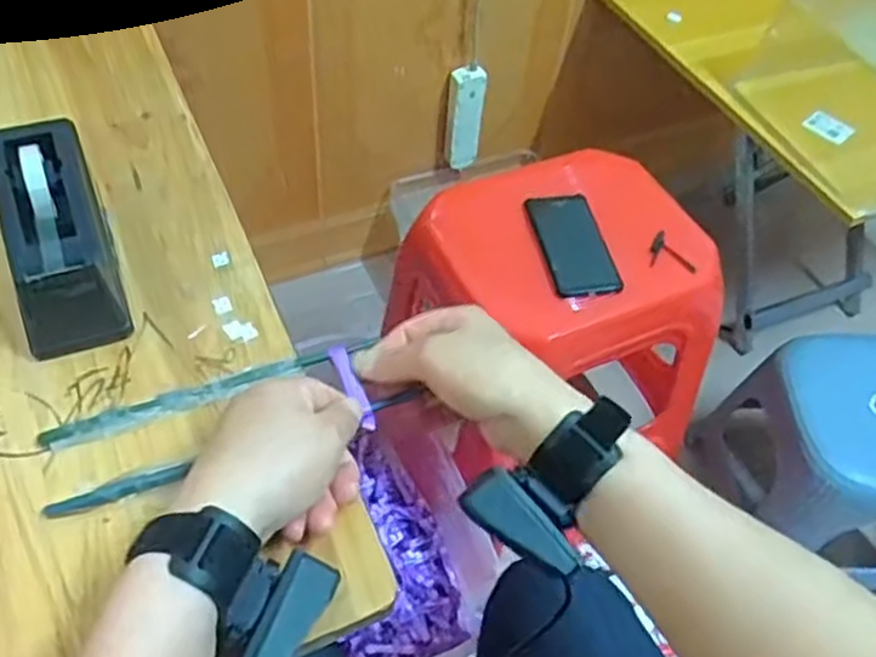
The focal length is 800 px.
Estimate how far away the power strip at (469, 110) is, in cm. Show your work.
Edge pixels: (469, 64), (462, 169)
Physical size ~ 17.9 cm
Apparent size = sqrt((469 - 462)**2 + (169 - 64)**2) = 105 px
Distance from the camera = focal length * physical size / apparent size = 800 * 17.9 / 105 = 136.4 cm
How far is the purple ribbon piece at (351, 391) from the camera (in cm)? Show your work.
Edge pixels: (334, 346), (372, 431)
Physical size ~ 5.7 cm
Apparent size = sqrt((372 - 334)**2 + (431 - 346)**2) = 93 px
Distance from the camera = focal length * physical size / apparent size = 800 * 5.7 / 93 = 49.0 cm
